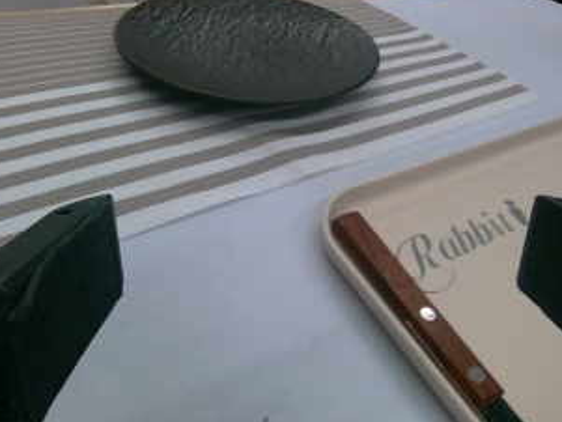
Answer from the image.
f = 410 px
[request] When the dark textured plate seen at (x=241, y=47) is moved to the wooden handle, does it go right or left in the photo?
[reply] right
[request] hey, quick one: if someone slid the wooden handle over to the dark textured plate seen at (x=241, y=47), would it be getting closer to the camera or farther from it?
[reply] farther
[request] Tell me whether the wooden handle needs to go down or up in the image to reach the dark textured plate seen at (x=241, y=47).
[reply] up
